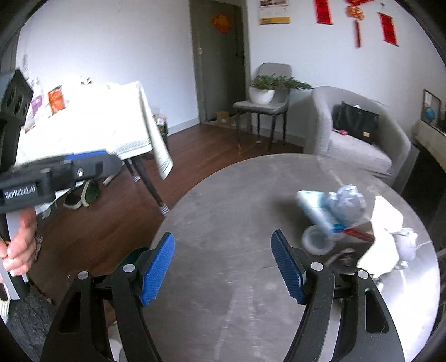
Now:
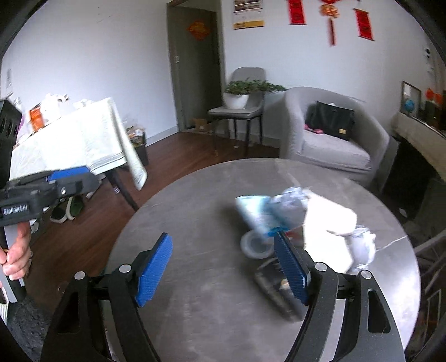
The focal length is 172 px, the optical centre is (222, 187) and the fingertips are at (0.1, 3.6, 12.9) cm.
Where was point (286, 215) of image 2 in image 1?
[343, 213]
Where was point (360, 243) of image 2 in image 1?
[406, 242]
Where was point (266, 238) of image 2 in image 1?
[331, 234]
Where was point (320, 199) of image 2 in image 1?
[380, 198]
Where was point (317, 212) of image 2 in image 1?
[380, 209]
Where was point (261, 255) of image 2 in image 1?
[321, 251]
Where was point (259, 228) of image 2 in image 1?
[323, 224]
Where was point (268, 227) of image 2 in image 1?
[330, 223]
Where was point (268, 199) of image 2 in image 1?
[323, 195]
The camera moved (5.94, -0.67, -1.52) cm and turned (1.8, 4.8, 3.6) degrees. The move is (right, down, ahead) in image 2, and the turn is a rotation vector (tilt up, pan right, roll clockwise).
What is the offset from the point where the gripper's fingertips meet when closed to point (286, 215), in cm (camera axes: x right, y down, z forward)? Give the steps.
Match in image 1: (343, 213)
Lens distortion: too large to triangulate
Estimated depth ≈ 18.8 cm
Right of the camera ≈ 7.5 cm
Down from the camera ≈ 3.2 cm
Offset = (right, down, depth) - fingertips = (7.5, 3.2, 18.8) - (0.1, 3.6, 12.9) = (7.4, -0.4, 5.9) cm
Between the fingers? no
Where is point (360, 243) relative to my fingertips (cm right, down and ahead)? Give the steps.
Match in image 1: (406, 242)
Lens distortion: too large to triangulate
Estimated depth ≈ 12.9 cm
Right of the camera ≈ 14.5 cm
Down from the camera ≈ 5.9 cm
Offset = (right, down, depth) - fingertips = (14.5, 5.9, 12.9) - (0.1, 3.6, 12.9) = (14.4, 2.3, 0.0) cm
Between the fingers? no
